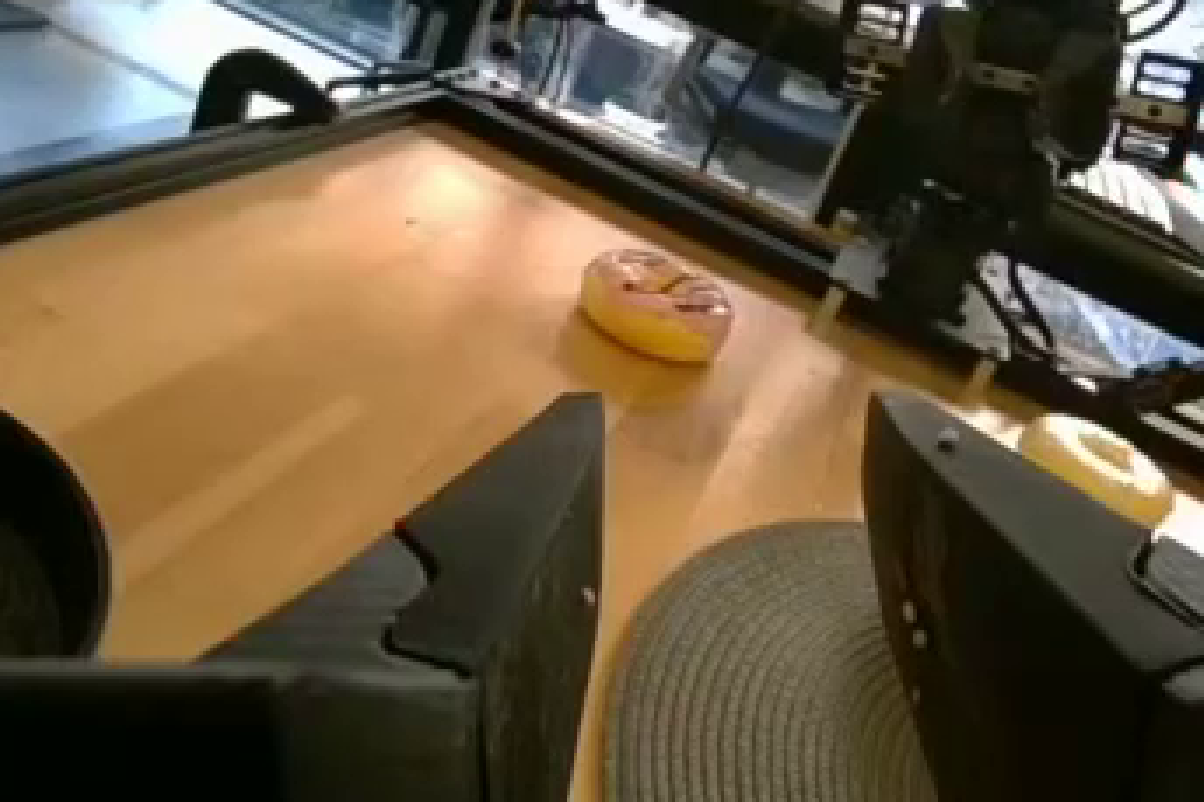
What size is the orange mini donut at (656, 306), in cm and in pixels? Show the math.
Real span ~ 8.2 cm
Edge pixels: (586, 267), (721, 341)
Span in the image = sqrt((721 - 586)**2 + (341 - 267)**2) = 154 px
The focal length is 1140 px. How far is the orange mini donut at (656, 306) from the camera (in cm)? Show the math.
Depth = focal length * real span / span in the image = 1140 * 8.2 / 154 = 60.7 cm
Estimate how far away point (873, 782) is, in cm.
34.7
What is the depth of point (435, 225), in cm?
65.0
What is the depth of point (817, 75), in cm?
121.0
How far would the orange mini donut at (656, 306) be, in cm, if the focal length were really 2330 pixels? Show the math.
Depth = focal length * real span / span in the image = 2330 * 8.2 / 154 = 124.1 cm
